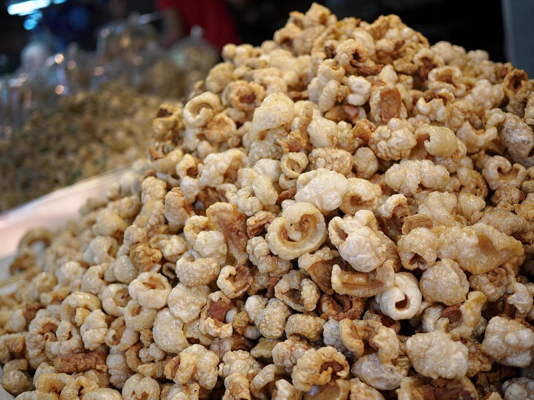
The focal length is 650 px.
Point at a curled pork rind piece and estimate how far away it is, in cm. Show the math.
Location: (477, 247)
Edges: (438, 241), (523, 254)
Size in the image = sqrt((523 - 438)**2 + (254 - 241)**2) = 86 px
Physical size ~ 5.2 cm
Depth = focal length * physical size / size in the image = 650 * 5.2 / 86 = 39.3 cm
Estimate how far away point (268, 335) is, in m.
0.402
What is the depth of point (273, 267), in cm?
40.8
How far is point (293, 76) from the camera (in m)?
0.509
